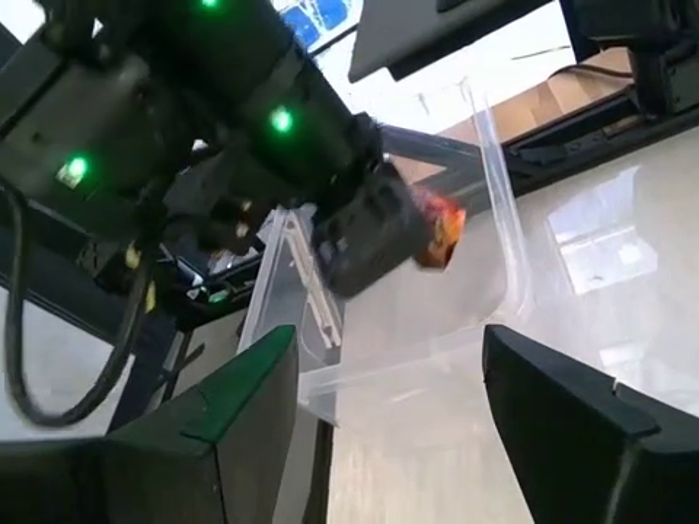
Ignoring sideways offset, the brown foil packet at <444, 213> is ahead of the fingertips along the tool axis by 11.3cm.
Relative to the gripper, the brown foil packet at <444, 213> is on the right.
